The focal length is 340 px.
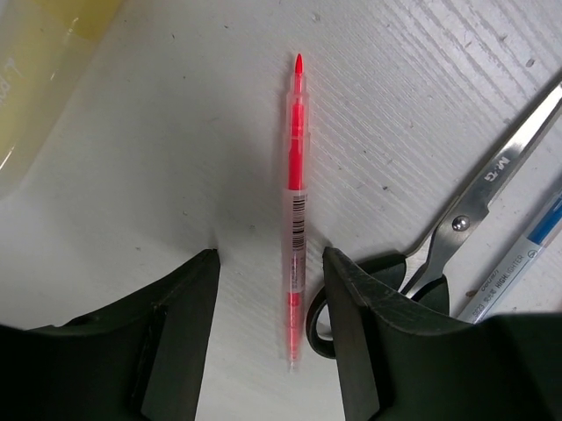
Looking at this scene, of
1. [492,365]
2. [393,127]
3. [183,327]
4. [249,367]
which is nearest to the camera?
[492,365]

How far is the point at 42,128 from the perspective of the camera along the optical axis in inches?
4.81

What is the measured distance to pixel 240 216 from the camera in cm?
14.1

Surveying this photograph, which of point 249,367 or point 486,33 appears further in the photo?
point 249,367

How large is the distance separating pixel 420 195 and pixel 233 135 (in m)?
0.076

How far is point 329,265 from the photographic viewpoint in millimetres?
123

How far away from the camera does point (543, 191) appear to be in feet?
0.438

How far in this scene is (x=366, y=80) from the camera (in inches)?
4.57

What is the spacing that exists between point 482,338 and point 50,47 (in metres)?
0.129

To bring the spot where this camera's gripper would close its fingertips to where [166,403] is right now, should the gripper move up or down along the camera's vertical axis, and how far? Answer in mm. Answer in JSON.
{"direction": "down", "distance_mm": 29}

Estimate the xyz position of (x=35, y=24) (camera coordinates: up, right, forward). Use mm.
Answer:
(55, -72, 99)

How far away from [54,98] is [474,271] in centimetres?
17.9

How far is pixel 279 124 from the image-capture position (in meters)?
0.123

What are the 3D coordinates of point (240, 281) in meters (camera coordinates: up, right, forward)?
(-0.030, -0.020, 0.157)

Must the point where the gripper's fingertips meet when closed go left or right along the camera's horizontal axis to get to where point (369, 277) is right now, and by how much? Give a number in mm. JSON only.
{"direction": "right", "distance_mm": 32}

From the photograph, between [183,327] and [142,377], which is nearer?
[142,377]

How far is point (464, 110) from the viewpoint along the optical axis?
0.120m

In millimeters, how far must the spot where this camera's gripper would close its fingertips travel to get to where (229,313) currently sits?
41

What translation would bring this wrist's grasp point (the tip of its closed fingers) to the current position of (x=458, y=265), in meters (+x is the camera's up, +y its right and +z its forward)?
(-0.006, 0.083, 0.001)

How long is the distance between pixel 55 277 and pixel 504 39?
0.664 ft

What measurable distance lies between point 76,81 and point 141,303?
82 millimetres

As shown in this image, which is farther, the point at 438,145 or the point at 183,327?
the point at 438,145

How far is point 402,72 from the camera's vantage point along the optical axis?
4.52 inches

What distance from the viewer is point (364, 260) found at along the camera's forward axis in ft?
0.492

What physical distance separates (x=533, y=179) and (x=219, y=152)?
121 millimetres

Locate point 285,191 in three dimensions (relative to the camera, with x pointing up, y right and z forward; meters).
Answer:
(0.009, 0.001, 0.134)

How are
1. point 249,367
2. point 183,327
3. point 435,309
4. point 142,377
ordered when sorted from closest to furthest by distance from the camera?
1. point 142,377
2. point 183,327
3. point 435,309
4. point 249,367
